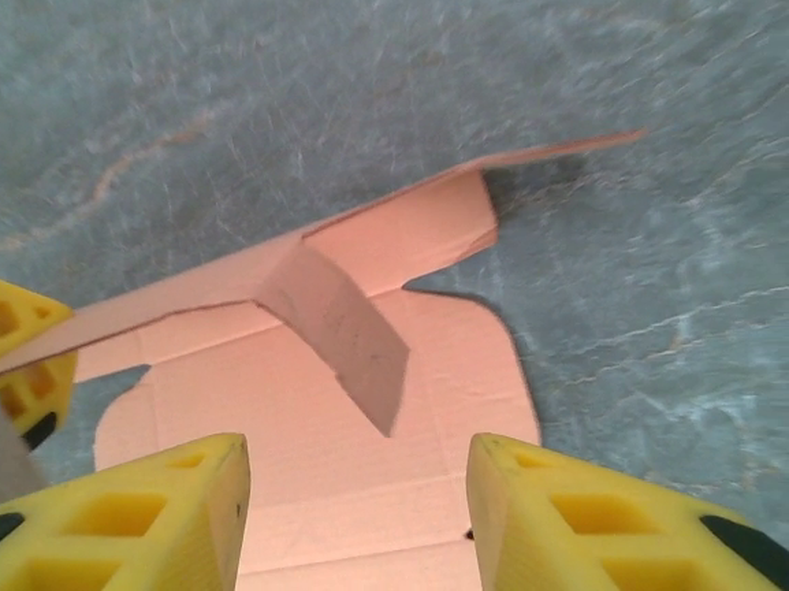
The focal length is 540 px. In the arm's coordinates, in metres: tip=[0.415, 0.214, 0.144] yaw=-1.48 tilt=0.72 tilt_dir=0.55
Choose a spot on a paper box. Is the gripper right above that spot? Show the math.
Paper box: pixel (461, 359)
Going straight down, the gripper lands at: (479, 401)
Error right in the image ≈ -0.006 m
Error up in the image ≈ 0.017 m
Image right, in the arm's axes = (cos(yaw), sin(yaw)) = (cos(-1.48), sin(-1.48)) = (0.091, -0.996)
Image up, in the arm's axes = (-sin(yaw), cos(yaw)) = (0.996, 0.091)
Move = error right × image right + error up × image up = -0.006 × (0.091, -0.996) + 0.017 × (0.996, 0.091) = (0.016, 0.008) m
New position = tip + move = (0.415, 0.214) + (0.016, 0.008) = (0.431, 0.222) m
Length of the move = √(0.016² + 0.008²) = 0.018 m
Lined up (within 0.02 m)? 0.018 < 0.02, so yes
